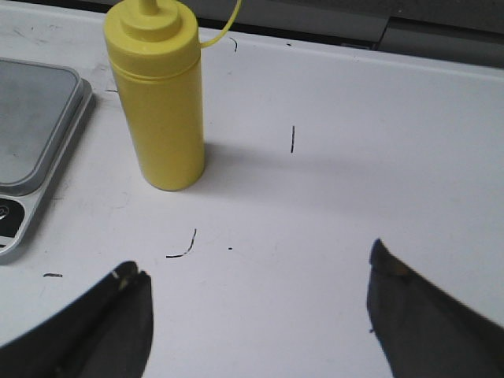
[request] In the camera view, is neither 'the gripper is right of the bottle seen at (154, 46)' nor 'the bottle seen at (154, 46) is left of the gripper' false?
[reply] yes
[request] Nudging the bottle seen at (154, 46) sideways with fingers on its left side in the camera's view: toward the gripper or away from the gripper?
[reply] toward the gripper
